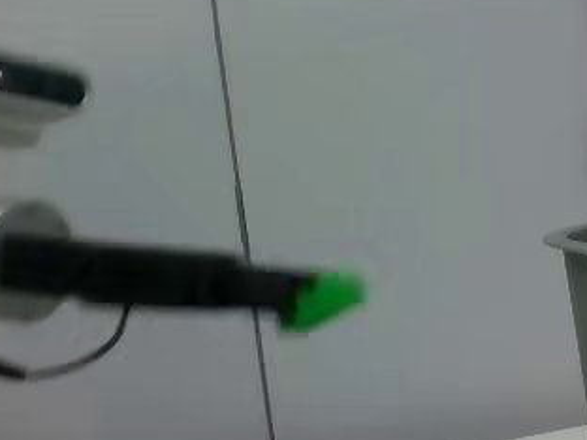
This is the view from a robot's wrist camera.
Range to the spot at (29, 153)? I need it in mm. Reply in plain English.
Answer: It's about 858 mm away.
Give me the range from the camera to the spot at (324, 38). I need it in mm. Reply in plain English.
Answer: Around 873 mm.
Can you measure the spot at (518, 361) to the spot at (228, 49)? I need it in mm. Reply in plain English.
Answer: Roughly 336 mm in a straight line.
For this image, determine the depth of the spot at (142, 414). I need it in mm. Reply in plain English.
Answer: Roughly 895 mm from the viewpoint.
